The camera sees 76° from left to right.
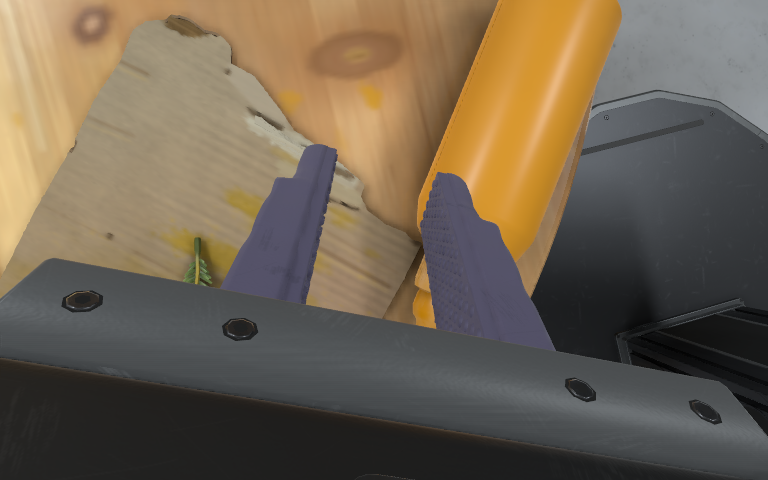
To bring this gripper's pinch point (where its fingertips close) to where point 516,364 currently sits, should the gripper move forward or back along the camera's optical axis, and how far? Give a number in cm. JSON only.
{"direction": "back", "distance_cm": 10.9}

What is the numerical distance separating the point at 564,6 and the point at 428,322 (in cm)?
17.5

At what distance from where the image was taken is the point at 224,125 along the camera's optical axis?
0.29 m

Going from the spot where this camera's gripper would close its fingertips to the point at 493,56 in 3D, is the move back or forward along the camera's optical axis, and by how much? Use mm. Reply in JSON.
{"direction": "forward", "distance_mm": 73}

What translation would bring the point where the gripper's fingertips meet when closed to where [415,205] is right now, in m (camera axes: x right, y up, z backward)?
(0.021, 0.003, -0.123)

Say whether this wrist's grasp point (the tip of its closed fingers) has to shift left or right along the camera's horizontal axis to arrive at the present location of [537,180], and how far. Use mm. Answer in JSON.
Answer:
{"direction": "right", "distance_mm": 79}

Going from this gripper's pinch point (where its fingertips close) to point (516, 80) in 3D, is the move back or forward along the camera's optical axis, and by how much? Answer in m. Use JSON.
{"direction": "forward", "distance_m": 0.063}

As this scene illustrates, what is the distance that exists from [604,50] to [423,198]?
122 mm

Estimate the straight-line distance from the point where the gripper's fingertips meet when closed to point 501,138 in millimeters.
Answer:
91

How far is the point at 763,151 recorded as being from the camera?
0.88 metres

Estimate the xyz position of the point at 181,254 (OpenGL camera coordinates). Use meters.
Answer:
(-0.119, -0.009, -0.291)

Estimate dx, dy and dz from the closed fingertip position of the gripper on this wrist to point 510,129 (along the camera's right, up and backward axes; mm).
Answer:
(64, 36, -61)

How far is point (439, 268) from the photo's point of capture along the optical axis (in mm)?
148

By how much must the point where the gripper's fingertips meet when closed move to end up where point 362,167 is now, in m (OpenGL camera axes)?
(-0.012, 0.026, -0.119)

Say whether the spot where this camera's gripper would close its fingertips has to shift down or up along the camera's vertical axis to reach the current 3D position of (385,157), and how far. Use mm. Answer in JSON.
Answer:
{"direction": "up", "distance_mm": 32}

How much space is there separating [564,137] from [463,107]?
0.05 meters

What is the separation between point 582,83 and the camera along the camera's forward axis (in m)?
0.25

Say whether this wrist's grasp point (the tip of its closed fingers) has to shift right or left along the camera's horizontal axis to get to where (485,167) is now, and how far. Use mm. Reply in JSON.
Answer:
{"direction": "right", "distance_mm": 52}

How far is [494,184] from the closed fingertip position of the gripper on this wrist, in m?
0.08

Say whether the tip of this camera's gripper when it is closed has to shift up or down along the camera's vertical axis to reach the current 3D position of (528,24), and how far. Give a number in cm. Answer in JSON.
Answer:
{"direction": "up", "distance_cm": 9.0}
